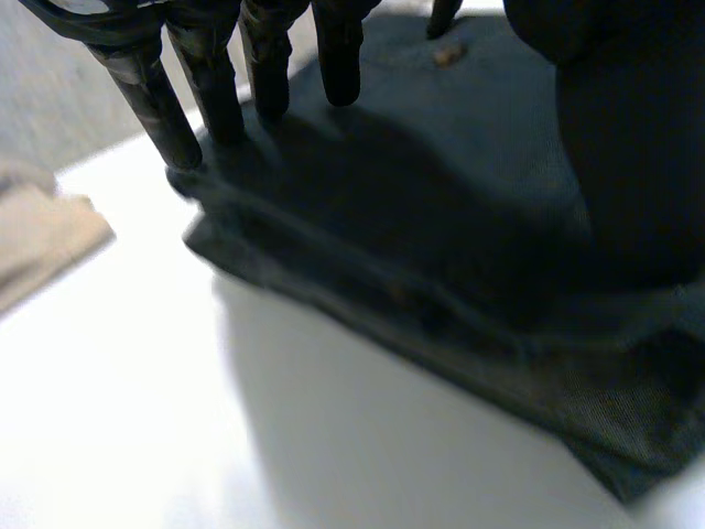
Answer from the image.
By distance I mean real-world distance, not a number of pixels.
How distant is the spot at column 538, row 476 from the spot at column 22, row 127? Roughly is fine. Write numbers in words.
Seventy-two centimetres
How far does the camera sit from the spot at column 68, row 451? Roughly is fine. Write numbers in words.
Seventeen centimetres
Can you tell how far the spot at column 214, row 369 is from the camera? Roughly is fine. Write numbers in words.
Nineteen centimetres
